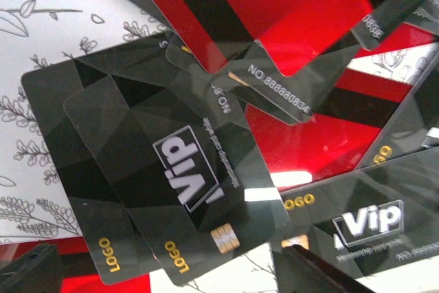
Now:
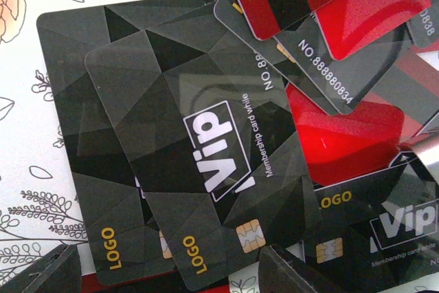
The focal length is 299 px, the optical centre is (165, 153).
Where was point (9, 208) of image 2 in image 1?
out of view
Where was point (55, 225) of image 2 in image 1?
[22, 225]
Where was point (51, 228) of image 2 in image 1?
[18, 227]
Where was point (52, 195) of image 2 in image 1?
[17, 200]
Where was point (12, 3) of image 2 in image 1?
out of view
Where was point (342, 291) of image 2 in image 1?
on the gripper
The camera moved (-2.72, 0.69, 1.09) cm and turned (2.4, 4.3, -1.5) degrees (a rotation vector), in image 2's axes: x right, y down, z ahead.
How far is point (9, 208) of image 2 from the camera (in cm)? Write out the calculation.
In image 1: out of view, so can't triangulate
Depth by eye ≈ 9.0 cm
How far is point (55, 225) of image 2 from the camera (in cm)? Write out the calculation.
In image 1: (22, 225)
Lens distortion: small
Without the rotation = (22, 225) rotated by (-2.4, -4.3, 1.5) degrees = (-11, 237)
Shift in x = -11 − 55 = -66 px
Pixels from centre = -11 − 165 = -176 px
Depth = (focal length × move right − pixels from centre × move ahead) / shift = (299 × (-2.72) − (-176) × 1.09) / (-66) = (-813.28 − (-191.84)) / (-66) = -621.44 / (-66) = 9.4 cm
